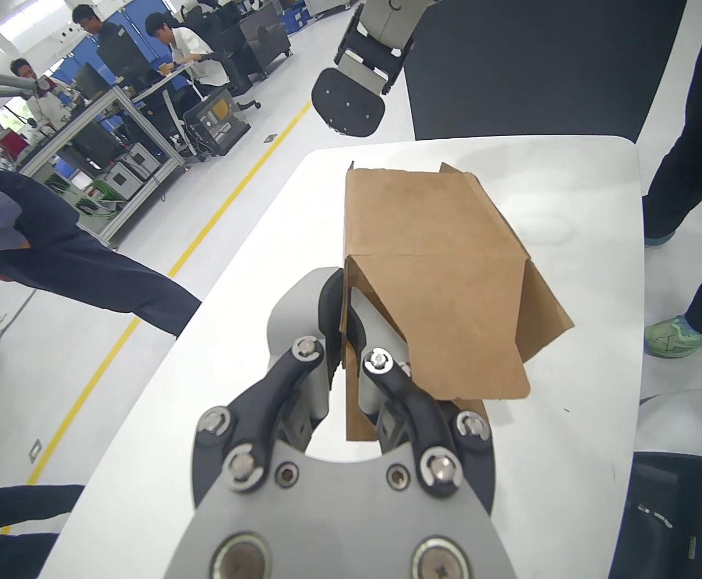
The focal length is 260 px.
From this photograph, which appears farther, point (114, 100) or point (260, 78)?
point (260, 78)

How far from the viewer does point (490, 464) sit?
0.062 metres

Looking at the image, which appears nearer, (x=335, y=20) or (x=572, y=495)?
(x=572, y=495)

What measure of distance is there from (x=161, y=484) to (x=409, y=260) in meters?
0.447

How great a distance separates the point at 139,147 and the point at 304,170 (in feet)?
9.143

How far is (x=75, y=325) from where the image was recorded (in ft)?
6.594

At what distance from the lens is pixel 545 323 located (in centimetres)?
10.8

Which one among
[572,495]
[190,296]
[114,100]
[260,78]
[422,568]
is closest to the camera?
[422,568]

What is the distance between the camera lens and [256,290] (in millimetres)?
455

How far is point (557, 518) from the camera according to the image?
18.8 centimetres

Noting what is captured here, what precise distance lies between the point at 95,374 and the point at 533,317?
7.608 feet

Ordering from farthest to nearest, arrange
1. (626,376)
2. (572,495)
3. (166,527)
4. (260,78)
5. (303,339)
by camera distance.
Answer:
1. (260,78)
2. (166,527)
3. (626,376)
4. (572,495)
5. (303,339)

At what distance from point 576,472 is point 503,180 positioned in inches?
14.26

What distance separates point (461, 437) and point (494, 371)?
1.38 inches

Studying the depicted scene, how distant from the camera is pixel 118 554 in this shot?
30.5 centimetres

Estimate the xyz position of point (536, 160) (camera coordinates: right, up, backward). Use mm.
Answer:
(287, 195, -371)

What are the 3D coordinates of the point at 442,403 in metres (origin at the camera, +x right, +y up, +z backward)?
(0.032, -0.036, -0.083)

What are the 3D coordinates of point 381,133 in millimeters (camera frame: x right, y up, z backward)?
(277, 1105, -1797)

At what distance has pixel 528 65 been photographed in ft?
2.303

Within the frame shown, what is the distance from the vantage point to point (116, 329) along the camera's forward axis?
1.765m

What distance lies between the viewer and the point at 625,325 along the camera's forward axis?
23.4cm

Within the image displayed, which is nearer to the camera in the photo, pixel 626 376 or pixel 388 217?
pixel 388 217

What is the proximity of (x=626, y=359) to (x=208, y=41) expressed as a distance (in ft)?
12.781
